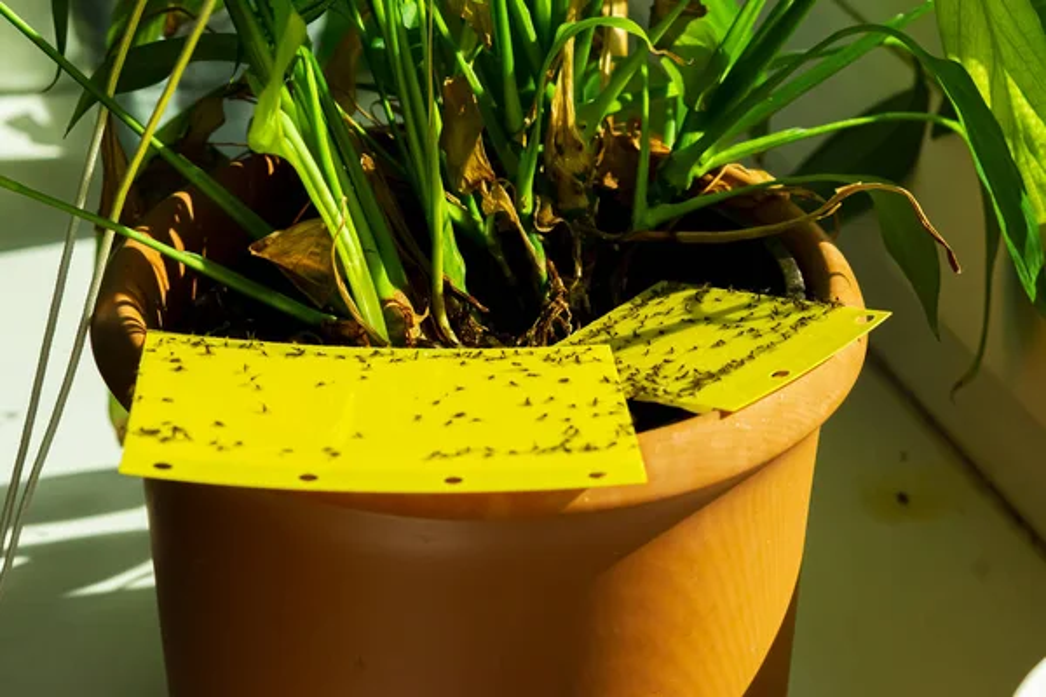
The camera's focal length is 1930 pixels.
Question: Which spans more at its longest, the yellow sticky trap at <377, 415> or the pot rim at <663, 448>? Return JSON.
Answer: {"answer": "pot rim"}

